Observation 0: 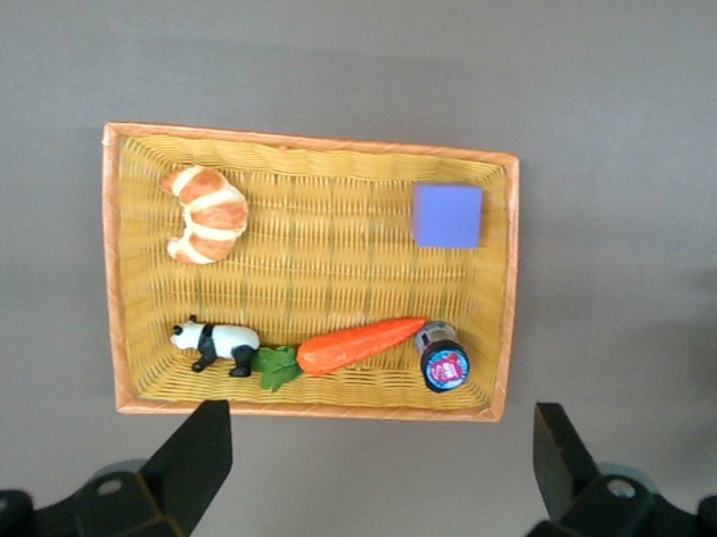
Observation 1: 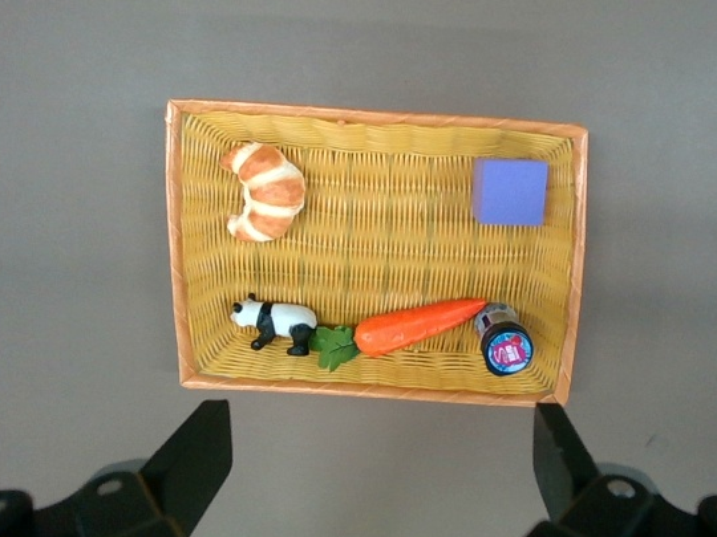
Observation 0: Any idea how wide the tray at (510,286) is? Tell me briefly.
About 28.0cm across.
